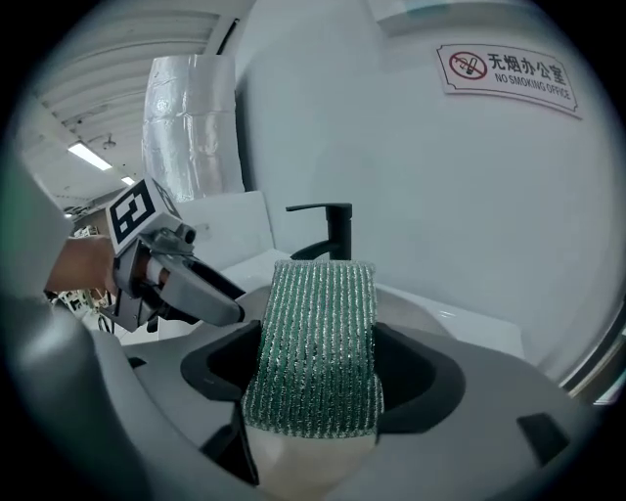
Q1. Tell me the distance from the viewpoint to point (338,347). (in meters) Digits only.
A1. 0.075

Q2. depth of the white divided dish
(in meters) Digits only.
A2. not visible

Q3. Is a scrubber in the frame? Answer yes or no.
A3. yes

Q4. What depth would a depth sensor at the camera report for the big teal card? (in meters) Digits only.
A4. no big teal card visible

